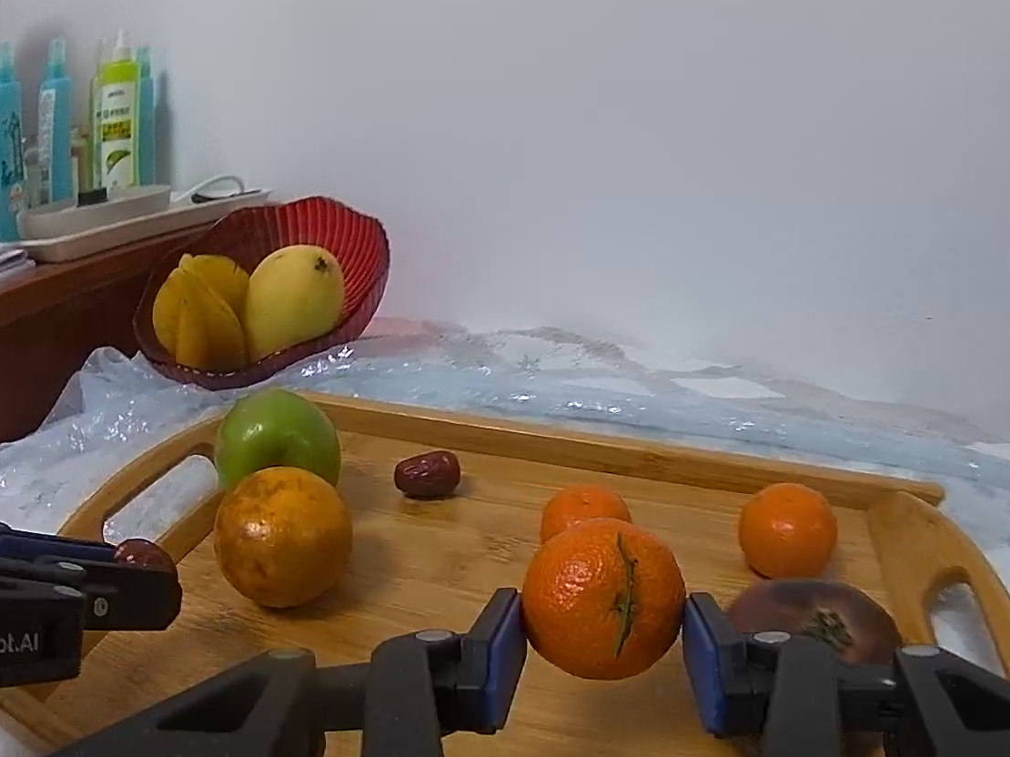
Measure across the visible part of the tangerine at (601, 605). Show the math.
True size ≈ 3.5 cm
Opposite edges: (590, 679), (615, 519)
Apparent size = √((615 − 590)² + (679 − 519)²) = 162 px
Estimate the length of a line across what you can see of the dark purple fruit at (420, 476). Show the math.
True size ≈ 3.1 cm
Opposite edges: (394, 480), (460, 471)
Apparent size = √((460 − 394)² + (480 − 471)²) = 67 px
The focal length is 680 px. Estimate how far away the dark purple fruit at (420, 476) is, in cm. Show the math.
Depth = focal length × true size ÷ apparent size = 680 × 3.1 ÷ 67 = 31.5 cm
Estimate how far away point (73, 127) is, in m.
0.533
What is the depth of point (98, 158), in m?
0.528
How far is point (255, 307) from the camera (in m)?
0.416
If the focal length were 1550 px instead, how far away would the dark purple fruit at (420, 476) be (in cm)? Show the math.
Depth = focal length × true size ÷ apparent size = 1550 × 3.1 ÷ 67 = 71.7 cm
